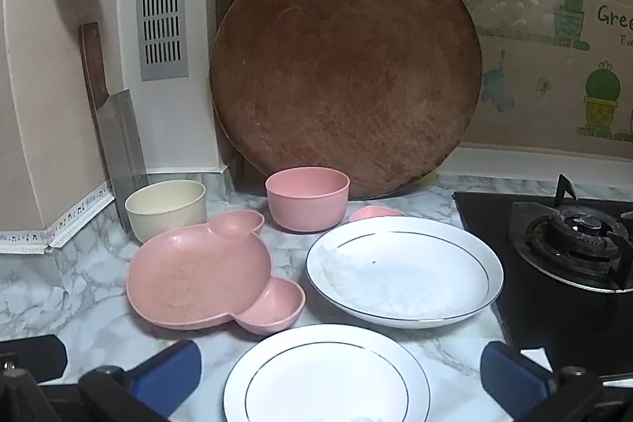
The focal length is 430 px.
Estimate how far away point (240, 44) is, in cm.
53.5
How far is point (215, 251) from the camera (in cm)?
52.1
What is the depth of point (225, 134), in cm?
65.0
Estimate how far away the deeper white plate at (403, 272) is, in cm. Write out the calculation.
Actual size: about 20.6 cm
Opposite edges: (306, 260), (503, 284)
Size in pixels = sqrt((503 - 306)^2 + (284 - 260)^2) = 198 px
Distance from the camera = focal length * actual size / size in pixels = 430 * 20.6 / 198 = 44.7 cm
